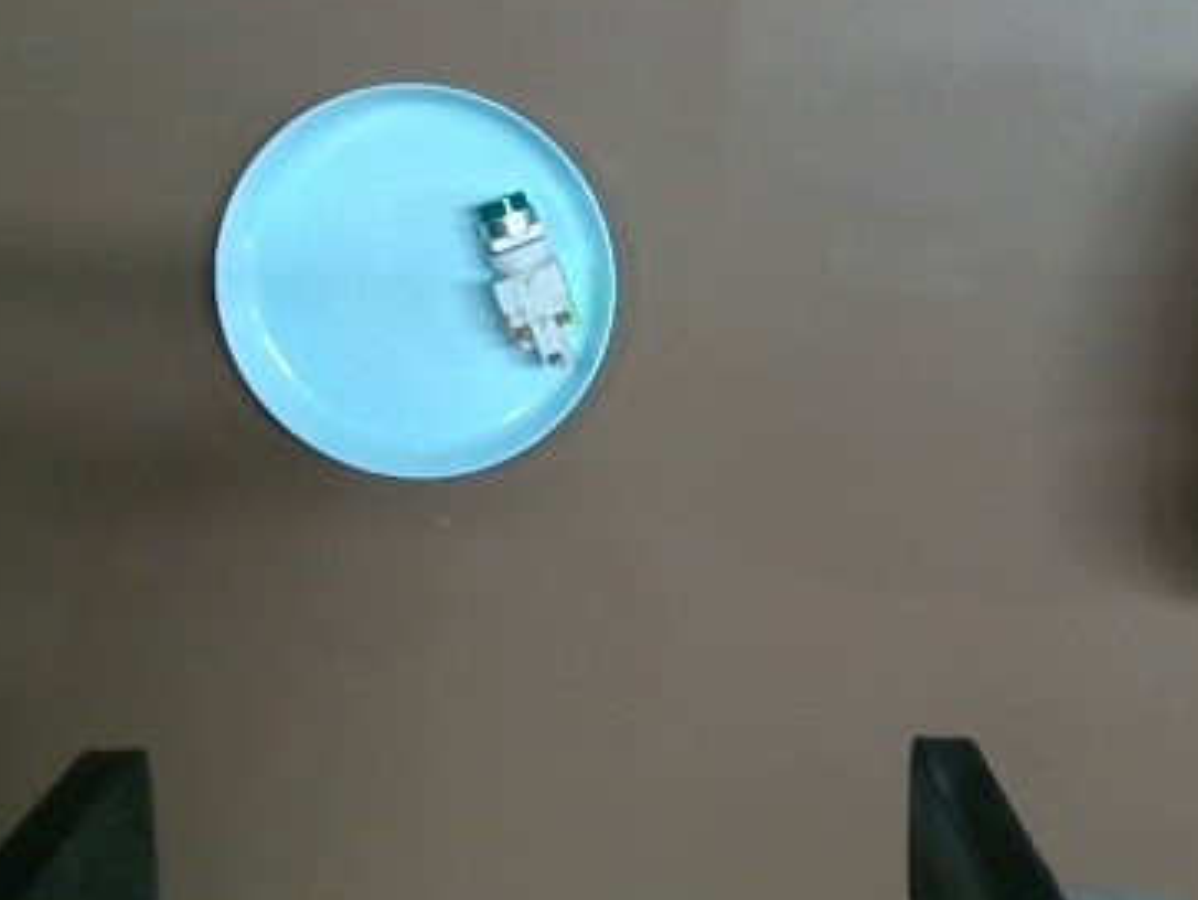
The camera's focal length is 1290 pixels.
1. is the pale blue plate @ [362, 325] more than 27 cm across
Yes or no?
no
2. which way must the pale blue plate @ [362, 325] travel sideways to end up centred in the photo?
right
